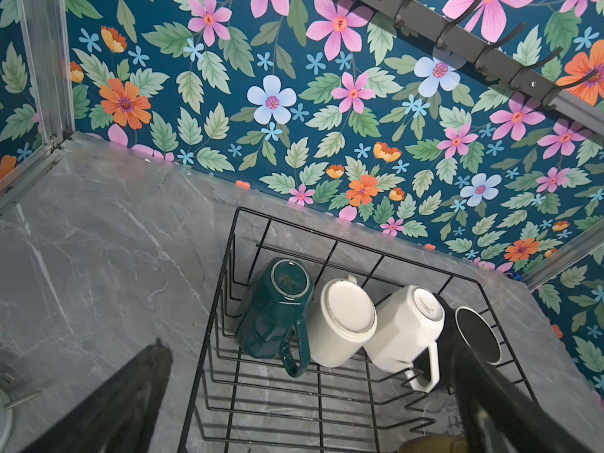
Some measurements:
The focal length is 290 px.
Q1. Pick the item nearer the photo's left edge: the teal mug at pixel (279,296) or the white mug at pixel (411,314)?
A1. The teal mug

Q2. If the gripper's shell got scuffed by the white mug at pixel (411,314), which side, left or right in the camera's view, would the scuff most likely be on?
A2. Right

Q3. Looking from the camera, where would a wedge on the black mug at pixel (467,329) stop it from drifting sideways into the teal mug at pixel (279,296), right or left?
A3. Left

